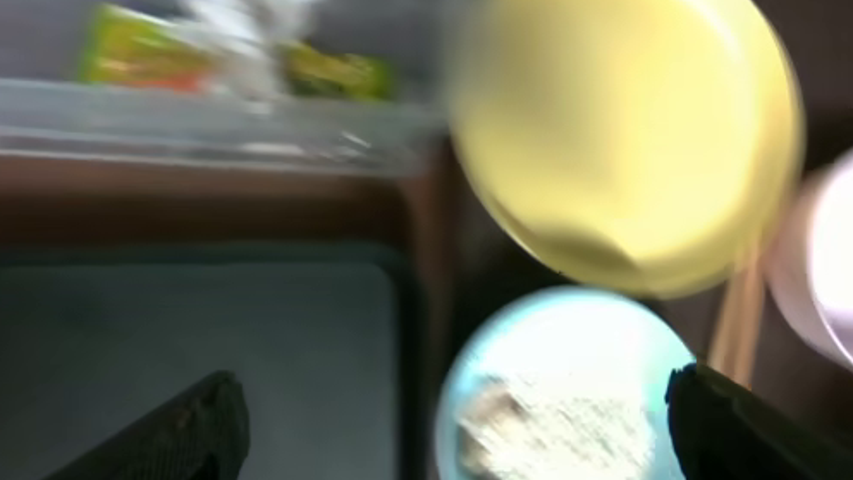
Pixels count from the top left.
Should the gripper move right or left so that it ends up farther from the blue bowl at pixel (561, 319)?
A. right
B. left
B
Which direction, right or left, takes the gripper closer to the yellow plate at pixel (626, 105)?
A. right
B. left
A
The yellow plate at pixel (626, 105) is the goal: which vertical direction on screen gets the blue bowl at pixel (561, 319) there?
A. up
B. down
A
